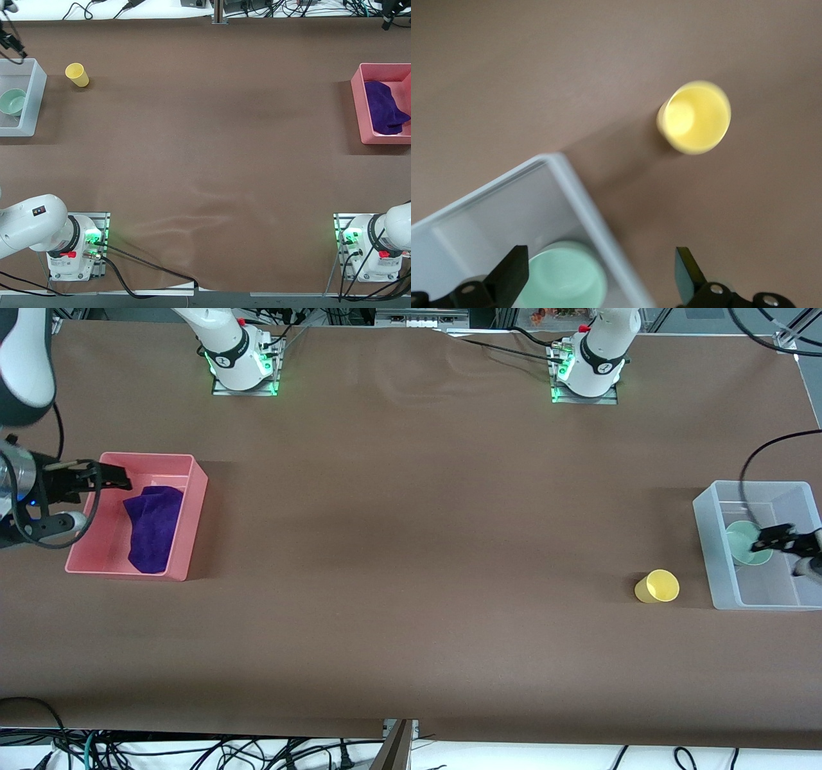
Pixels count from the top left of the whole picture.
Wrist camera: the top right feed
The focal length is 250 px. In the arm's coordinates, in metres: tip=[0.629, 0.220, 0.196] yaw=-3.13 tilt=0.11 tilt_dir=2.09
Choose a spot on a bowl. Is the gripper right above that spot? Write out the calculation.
Bowl: at (562, 282)
Where the gripper would land: (604, 174)
Gap right in the picture ≈ -0.071 m
Gap up in the picture ≈ -0.170 m
Picture right, in the arm's axes = (cos(yaw), sin(yaw)) = (cos(-3.13), sin(-3.13)) = (-1.000, -0.012)
Picture up, in the arm's axes = (-sin(yaw), cos(yaw)) = (0.012, -1.000)
Move = gap right × picture right + gap up × picture up = -0.071 × (-1.000, -0.012) + (-0.170) × (0.012, -1.000) = (0.069, 0.171) m
Goal = tip + move = (0.629, 0.220) + (0.069, 0.171) = (0.698, 0.391) m
Distance to move = √(0.069² + 0.171²) = 0.184 m
Lined up (within 0.02 m)? 0.184 ≥ 0.02, so no
